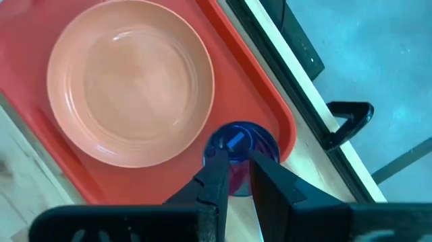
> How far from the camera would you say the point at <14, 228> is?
Around 38.3 cm
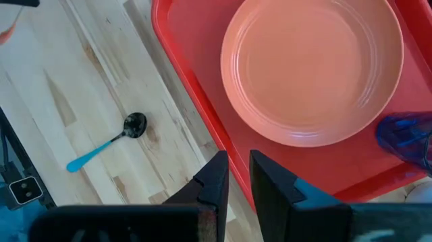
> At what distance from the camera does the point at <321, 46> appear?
Around 33.5 cm
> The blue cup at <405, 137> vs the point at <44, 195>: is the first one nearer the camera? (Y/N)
Y
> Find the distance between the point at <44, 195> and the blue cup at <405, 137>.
Around 60.6 cm
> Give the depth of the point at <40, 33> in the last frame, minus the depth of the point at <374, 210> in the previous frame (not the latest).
36.6 cm
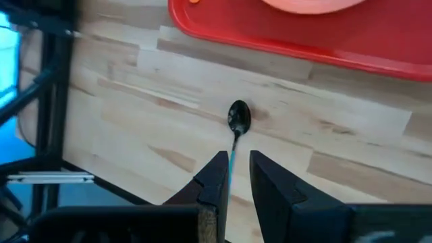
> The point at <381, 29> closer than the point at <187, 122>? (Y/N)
Y
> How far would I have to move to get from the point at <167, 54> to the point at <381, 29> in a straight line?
Around 34.1 cm
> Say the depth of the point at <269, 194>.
Around 7.8 cm
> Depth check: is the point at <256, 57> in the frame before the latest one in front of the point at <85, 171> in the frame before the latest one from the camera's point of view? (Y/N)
Y
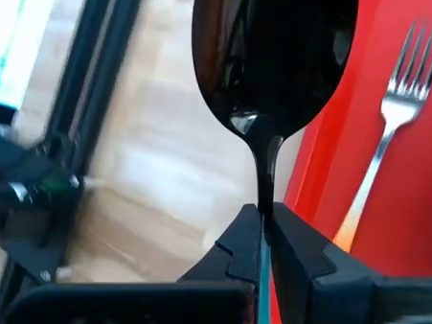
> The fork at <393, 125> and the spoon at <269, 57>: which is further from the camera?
The fork
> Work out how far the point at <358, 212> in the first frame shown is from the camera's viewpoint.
Around 3.6 cm
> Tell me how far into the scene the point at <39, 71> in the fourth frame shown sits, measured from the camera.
Around 44.9 cm
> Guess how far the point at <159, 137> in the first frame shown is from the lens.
Around 35.8 cm
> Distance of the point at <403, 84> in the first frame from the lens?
Around 120.8 cm
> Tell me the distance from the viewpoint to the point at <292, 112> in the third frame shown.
Around 35.1 cm
